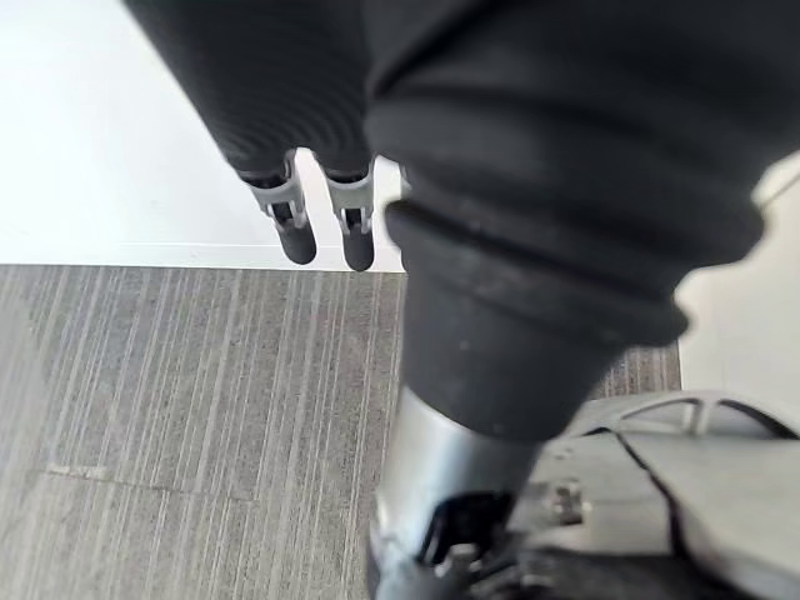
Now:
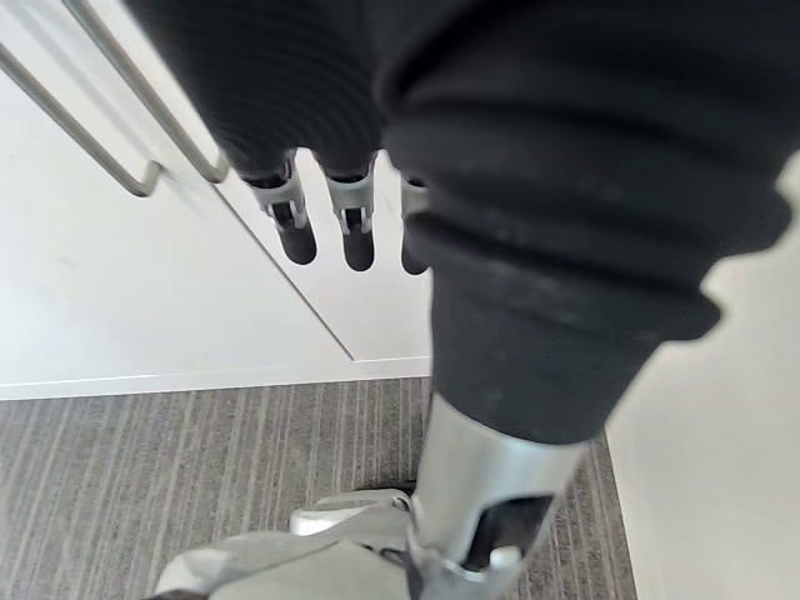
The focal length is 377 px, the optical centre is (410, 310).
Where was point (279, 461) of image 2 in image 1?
[335, 346]
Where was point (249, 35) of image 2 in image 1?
on the gripper
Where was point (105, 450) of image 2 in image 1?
[148, 322]
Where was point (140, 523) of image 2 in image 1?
[192, 393]
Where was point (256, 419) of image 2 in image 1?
[310, 303]
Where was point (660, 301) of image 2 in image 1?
on the gripper
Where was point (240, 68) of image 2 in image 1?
on the gripper
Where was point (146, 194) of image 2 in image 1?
out of view
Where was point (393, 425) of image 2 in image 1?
hidden
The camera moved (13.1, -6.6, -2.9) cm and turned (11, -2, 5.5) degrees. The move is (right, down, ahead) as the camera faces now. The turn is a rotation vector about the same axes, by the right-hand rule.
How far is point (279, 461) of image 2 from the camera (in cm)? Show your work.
In image 1: (335, 346)
Lens distortion: small
Corrected for the turn = (335, 346) rotated by (-11, 2, -5.5) degrees = (353, 428)
Shift in x = 353 - 279 = 74 px
Pixels from centre = 353 - 410 = -57 px
Depth = (focal length * move right - pixels from centre * move ahead) / shift = (377 * 13.1 - (-57) * (-2.9)) / 74 = (4938.7 - 165.3) / 74 = 4773.4 / 74 = 64.5 cm
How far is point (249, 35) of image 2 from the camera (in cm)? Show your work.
In image 1: it moves with the camera, so can't triangulate
Depth by eye: about 6.6 cm
